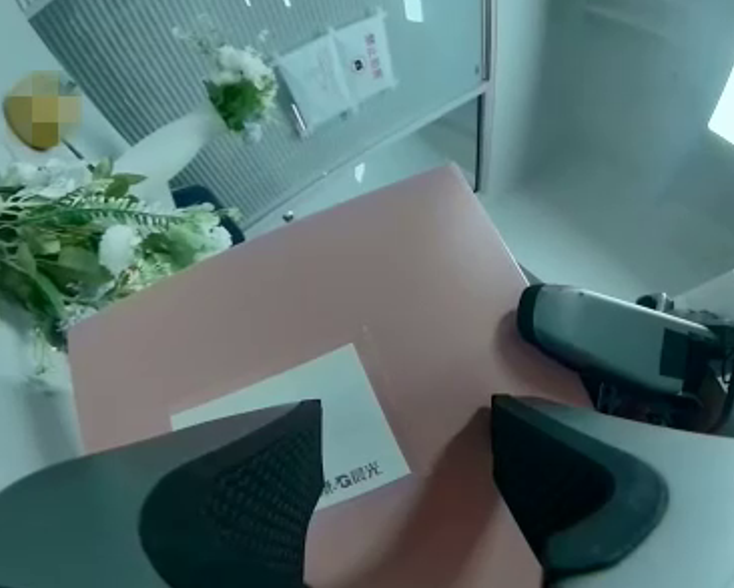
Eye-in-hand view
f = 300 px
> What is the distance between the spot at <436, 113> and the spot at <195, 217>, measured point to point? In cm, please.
145.3 centimetres
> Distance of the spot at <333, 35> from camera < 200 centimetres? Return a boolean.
True
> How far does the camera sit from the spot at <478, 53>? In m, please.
1.257 metres
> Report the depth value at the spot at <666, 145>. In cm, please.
135.8 centimetres
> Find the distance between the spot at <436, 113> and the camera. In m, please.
1.404 metres
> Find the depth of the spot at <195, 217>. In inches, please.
15.5 inches
